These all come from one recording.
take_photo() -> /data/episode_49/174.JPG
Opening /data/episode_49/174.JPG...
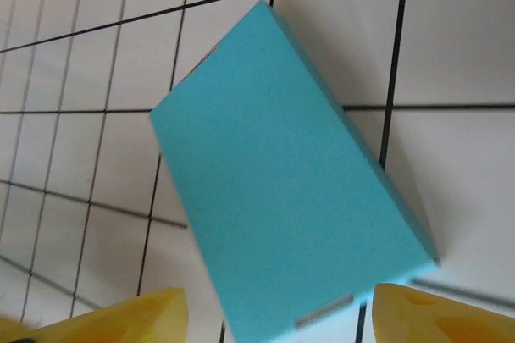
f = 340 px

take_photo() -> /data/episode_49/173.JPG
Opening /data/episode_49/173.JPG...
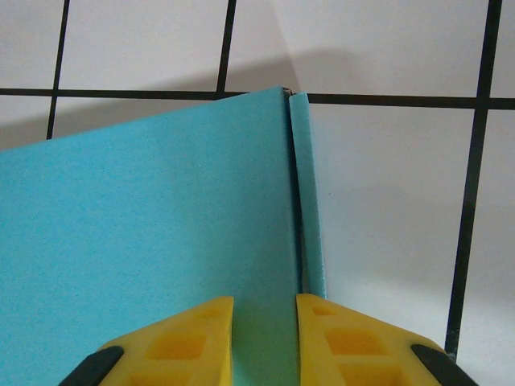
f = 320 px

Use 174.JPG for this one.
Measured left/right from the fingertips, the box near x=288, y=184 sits 0.8 cm right.
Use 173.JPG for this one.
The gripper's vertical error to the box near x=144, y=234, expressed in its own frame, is 1.0 cm up.
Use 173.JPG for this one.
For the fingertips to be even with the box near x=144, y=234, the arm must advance 2.7 cm.
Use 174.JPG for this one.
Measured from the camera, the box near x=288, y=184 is 20.3 cm away.
